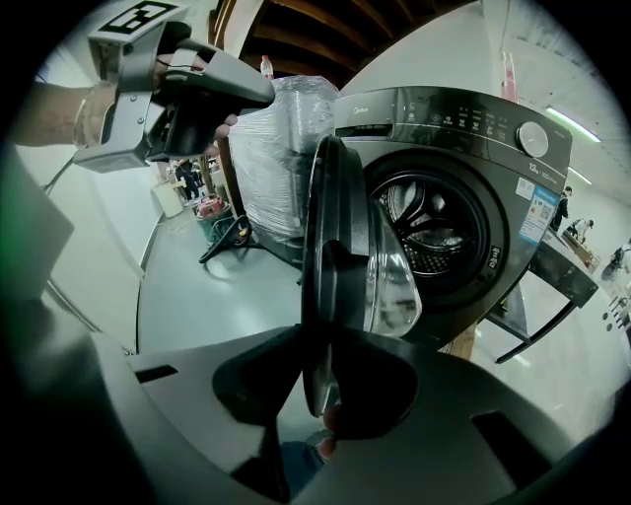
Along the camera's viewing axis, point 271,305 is 0.796 metres out.
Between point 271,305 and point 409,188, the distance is 0.968 metres.
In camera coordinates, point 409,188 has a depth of 0.654 metres.
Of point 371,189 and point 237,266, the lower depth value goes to point 371,189.
